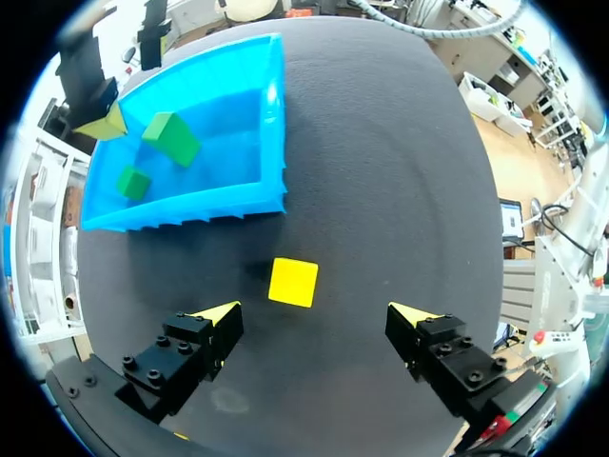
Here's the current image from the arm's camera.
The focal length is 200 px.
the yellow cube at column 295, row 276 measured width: 3.0 cm
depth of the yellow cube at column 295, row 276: 13.4 cm
